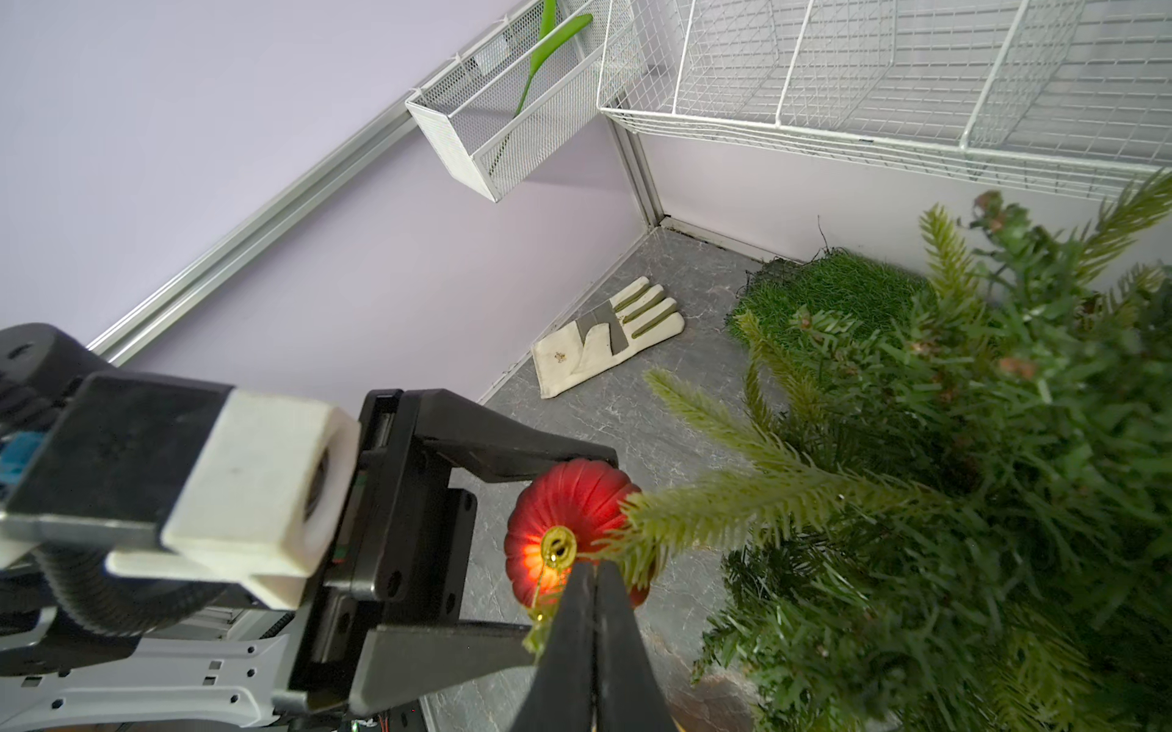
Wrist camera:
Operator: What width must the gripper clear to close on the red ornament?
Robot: The red ornament has a width of 29 mm.
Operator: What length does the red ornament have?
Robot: The maximum extent of the red ornament is roughly 47 mm.
